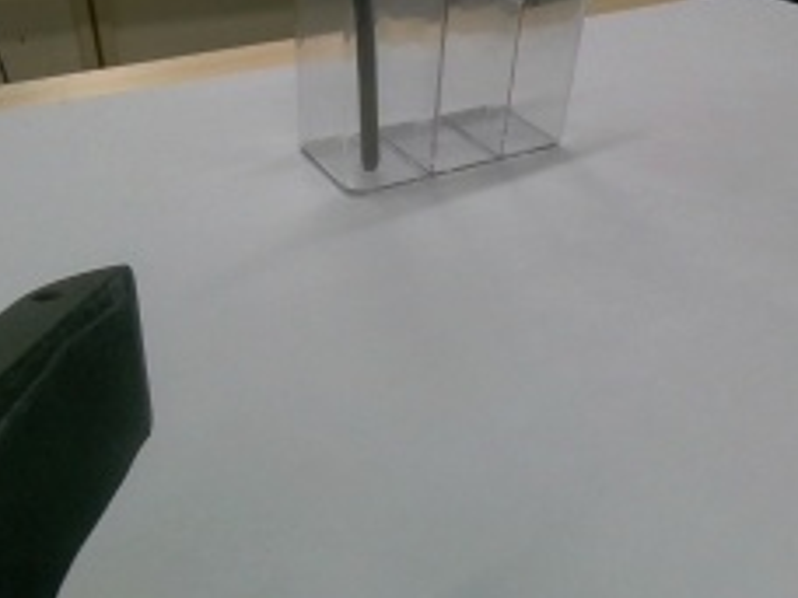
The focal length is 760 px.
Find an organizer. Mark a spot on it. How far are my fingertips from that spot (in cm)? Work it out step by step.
Where the fingertips would meet: at (490, 288), depth ≈ 11.2 cm
Organizer: at (477, 8), depth ≈ 32.1 cm
Forward = object depth − fingertip depth = 32.1 − 11.2 = 20.9 cm
Right of the fingertips ≈ 1.5 cm
Down from the fingertips ≈ -10.6 cm
Total distance = √(forward² + right² + down²) = √(20.9² + 1.5² + (-10.6)²) = 23.5 cm
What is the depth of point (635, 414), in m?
0.237
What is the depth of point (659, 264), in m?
0.310
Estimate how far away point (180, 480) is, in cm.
20.5
